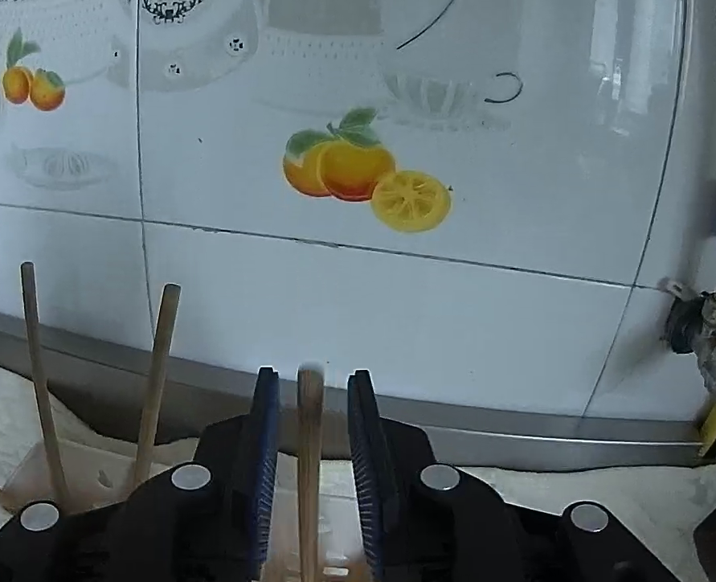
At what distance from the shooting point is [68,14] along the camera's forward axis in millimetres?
246

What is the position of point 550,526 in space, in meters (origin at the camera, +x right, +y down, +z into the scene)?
(0.034, 0.041, 0.074)

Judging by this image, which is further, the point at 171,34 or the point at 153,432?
the point at 171,34

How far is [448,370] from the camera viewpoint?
33.3 cm

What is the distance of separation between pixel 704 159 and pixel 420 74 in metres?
0.187

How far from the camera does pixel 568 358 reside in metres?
0.317

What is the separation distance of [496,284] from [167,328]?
0.637ft

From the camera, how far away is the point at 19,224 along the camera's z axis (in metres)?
0.324

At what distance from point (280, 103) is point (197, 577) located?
0.826 feet

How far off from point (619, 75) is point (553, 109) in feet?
0.156

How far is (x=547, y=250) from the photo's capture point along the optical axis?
286 mm

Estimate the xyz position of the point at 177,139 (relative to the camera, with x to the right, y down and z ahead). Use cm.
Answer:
(-11.0, -9.3, 28.1)

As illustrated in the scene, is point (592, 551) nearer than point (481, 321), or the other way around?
point (592, 551)

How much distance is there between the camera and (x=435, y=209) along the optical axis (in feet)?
0.930

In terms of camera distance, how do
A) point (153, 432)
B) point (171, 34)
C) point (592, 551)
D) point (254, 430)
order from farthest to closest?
point (171, 34) → point (153, 432) → point (254, 430) → point (592, 551)

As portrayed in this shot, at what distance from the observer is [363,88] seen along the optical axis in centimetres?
25.7

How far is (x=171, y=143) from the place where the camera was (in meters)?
0.283

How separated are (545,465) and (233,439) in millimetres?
307

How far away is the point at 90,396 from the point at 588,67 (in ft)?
1.393

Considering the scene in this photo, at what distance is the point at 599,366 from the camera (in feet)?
1.042

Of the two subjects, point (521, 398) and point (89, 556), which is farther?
point (521, 398)

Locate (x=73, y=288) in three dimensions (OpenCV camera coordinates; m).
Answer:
(-0.223, 0.001, 0.344)

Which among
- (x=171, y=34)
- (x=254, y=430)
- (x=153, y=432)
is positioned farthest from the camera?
(x=171, y=34)
